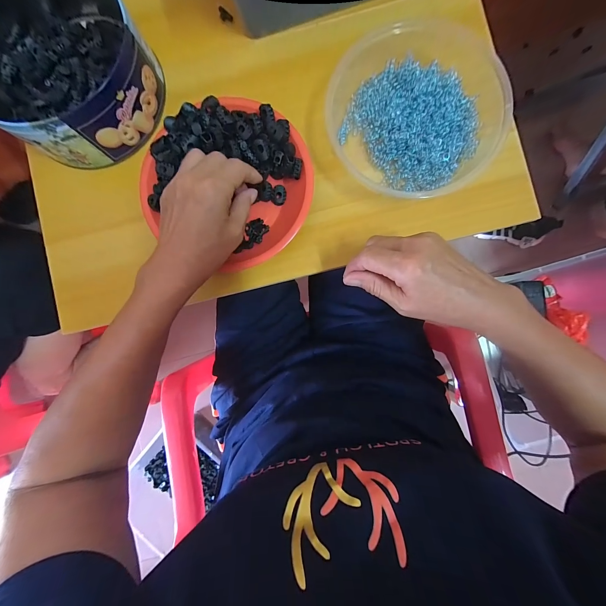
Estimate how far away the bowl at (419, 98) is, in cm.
29.6
